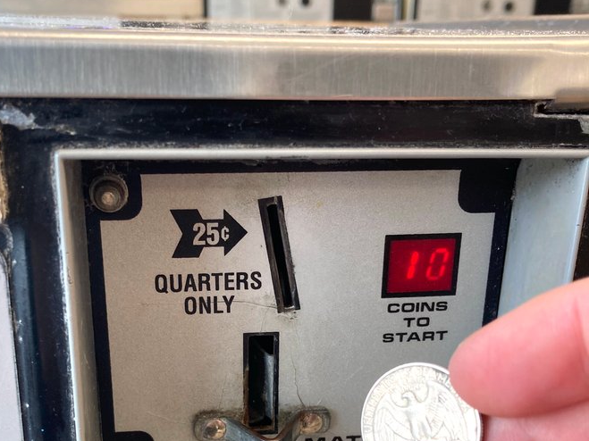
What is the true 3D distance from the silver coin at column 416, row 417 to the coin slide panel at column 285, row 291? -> 1.6 in
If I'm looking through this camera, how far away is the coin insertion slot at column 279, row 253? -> 8.6 in
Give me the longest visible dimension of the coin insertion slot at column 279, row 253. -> 1.0 in
